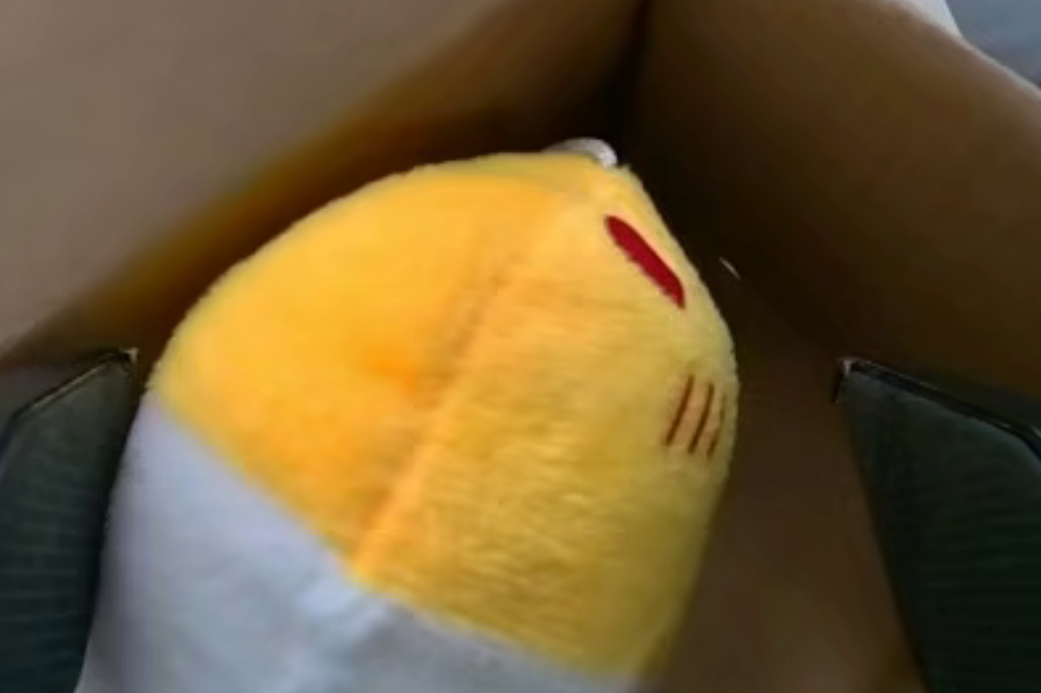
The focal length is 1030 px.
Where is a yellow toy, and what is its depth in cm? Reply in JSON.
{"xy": [428, 449], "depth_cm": 8.0}
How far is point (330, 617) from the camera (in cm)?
7.6
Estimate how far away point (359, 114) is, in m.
0.10
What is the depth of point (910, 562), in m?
0.09
